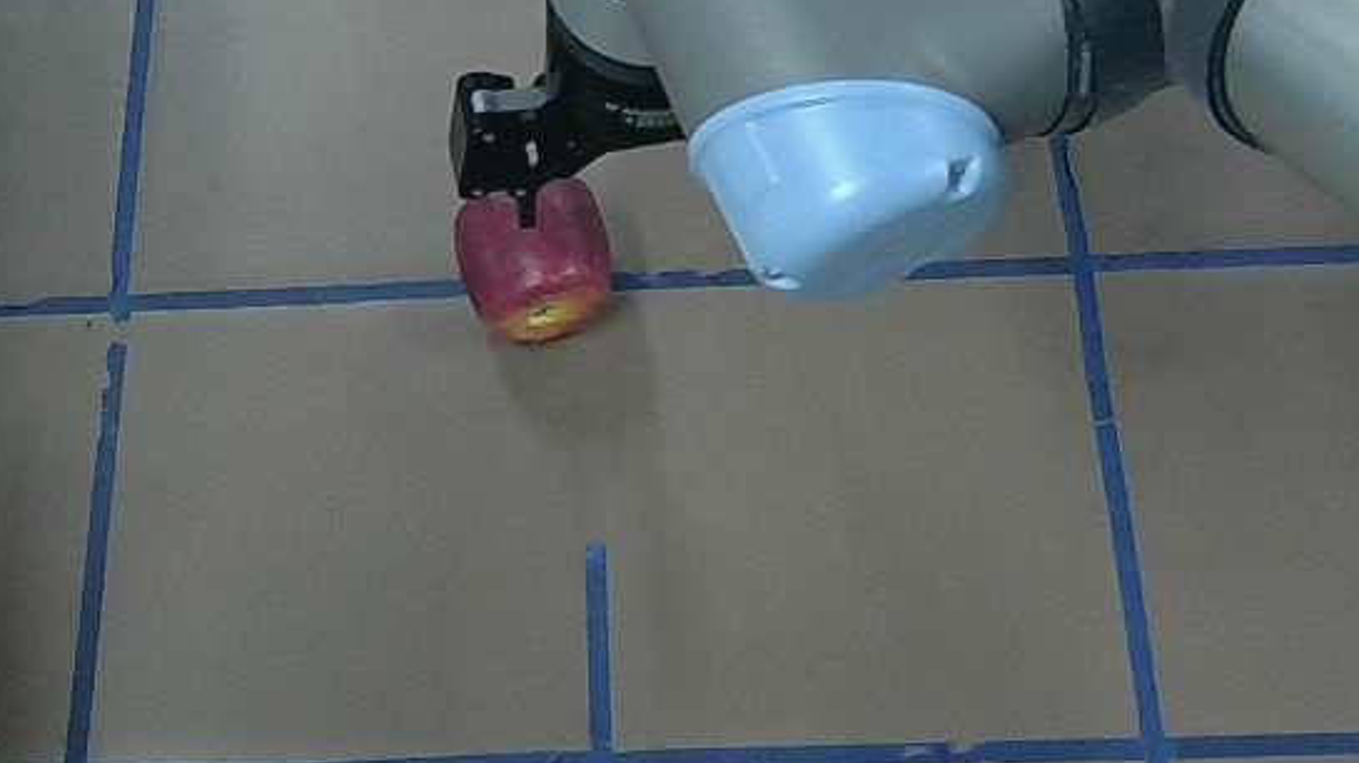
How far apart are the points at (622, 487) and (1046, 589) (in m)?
0.204
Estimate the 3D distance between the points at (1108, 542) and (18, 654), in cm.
51.9
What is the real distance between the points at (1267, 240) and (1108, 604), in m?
0.212
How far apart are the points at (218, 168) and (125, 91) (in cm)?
7.2
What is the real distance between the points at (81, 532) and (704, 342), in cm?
32.0
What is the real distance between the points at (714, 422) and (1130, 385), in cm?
20.4
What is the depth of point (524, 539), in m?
0.831
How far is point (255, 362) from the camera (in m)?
0.872
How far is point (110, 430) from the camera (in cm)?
86.6
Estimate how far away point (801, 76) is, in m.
0.454
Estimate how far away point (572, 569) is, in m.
0.826
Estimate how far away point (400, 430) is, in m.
0.860
